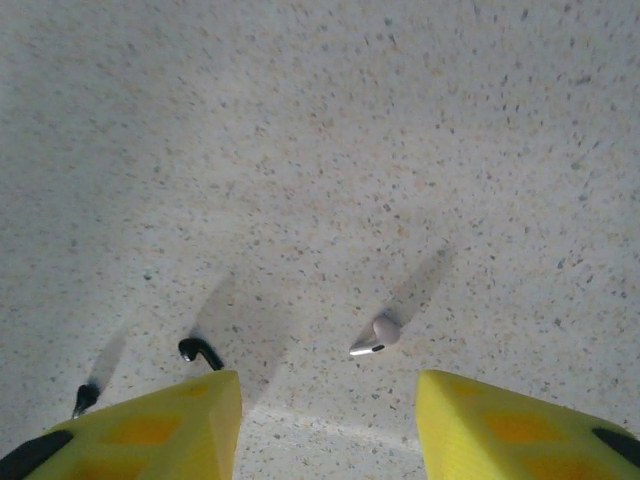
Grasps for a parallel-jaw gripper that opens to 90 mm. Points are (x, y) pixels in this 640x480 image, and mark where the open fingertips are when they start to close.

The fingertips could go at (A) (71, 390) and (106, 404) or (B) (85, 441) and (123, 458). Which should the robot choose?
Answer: A

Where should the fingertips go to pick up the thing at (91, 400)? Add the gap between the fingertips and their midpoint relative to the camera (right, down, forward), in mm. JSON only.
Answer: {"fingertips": [[70, 388], [107, 404]], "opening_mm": 33, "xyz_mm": [-168, 111, 281]}

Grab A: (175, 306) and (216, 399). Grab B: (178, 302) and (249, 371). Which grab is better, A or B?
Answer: A

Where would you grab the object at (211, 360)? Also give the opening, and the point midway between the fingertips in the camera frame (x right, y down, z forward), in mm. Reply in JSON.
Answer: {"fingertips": [[188, 389], [198, 305]], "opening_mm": 58, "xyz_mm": [-85, 69, 259]}

